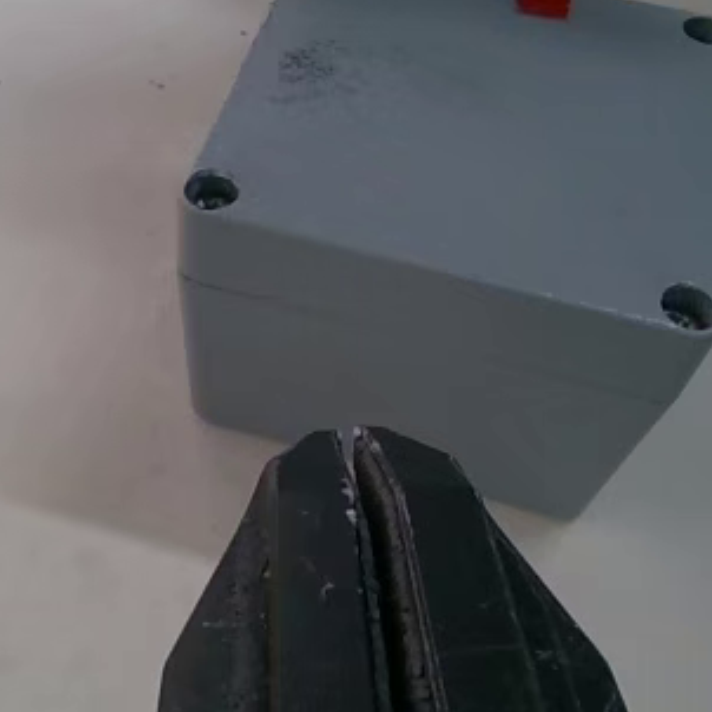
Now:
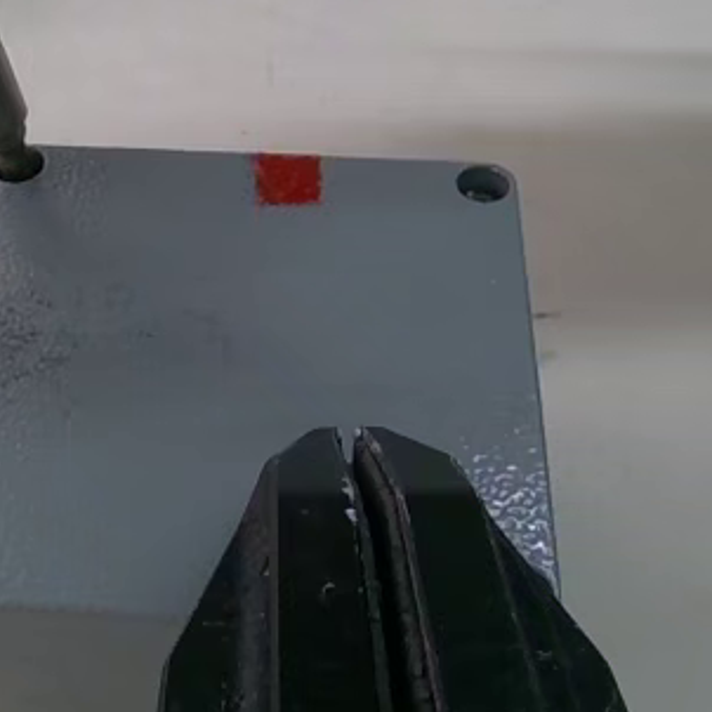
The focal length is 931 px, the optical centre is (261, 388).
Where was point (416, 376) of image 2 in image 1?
[638, 151]
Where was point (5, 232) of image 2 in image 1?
out of view
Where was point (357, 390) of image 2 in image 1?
[589, 152]
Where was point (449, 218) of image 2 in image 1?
[671, 52]
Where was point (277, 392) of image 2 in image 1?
[522, 145]
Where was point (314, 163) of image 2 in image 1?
out of view
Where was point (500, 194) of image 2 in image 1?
out of view
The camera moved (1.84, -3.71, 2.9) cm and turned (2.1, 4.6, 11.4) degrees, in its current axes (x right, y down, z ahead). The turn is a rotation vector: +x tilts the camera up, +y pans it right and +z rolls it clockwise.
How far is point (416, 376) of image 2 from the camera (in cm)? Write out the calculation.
Match in image 1: (638, 151)
Lens distortion: small
Without the rotation = (638, 151) rotated by (-2.1, -4.6, -11.4) degrees = (502, 133)
Shift in y = 133 - 376 = -243 px
Pixels from centre = 133 - 388 = -255 px
Depth = (focal length · move down - pixels from centre · move ahead) / shift = (931 · (-3.71) - (-255) · 2.9) / (-243) = (-3454.01 - (-739.5)) / (-243) = -2714.51 / (-243) = 11.2 cm
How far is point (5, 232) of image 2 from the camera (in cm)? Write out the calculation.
Match in image 1: out of view, so can't triangulate
Depth ≈ 12.5 cm
